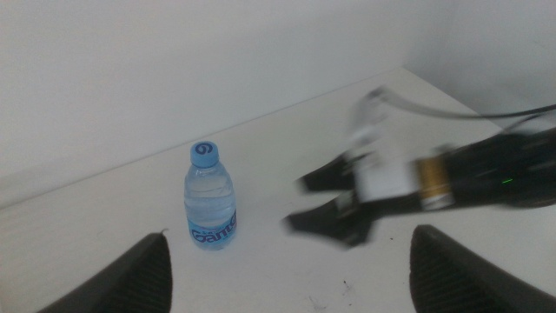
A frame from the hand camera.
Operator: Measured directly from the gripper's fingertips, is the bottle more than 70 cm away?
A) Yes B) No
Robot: B)
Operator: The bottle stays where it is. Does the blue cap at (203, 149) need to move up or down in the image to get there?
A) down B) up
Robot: A)
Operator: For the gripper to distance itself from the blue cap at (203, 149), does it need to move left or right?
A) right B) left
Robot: A)
